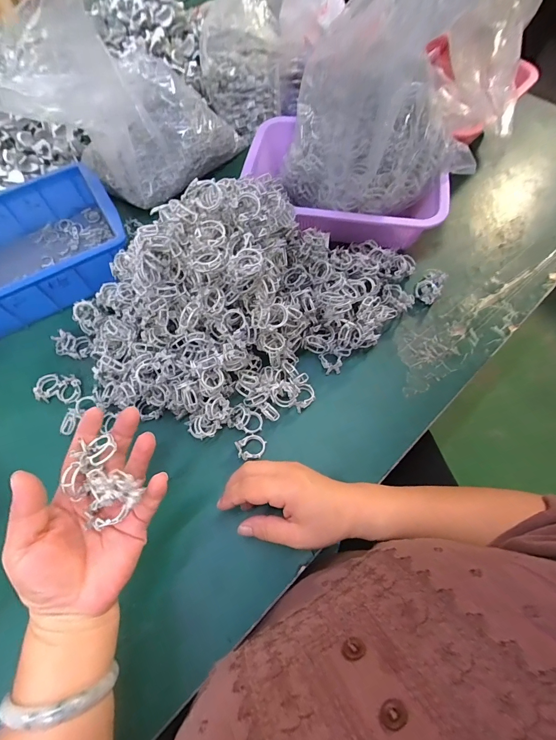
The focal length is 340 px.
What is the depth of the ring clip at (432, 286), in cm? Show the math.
Endpoints: (439, 270), (421, 303)
Actual size ≈ 4.9 cm
Apparent size = √((439 - 421)² + (303 - 270)²) = 38 px
Distance from the camera = focal length × actual size / apparent size = 340 × 4.9 / 38 = 43.8 cm
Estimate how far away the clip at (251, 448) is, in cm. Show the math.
Endpoints: (234, 444), (266, 444)
Actual size ≈ 3.5 cm
Apparent size = 266 - 234 = 32 px
Distance from the camera = focal length × actual size / apparent size = 340 × 3.5 / 32 = 37.2 cm
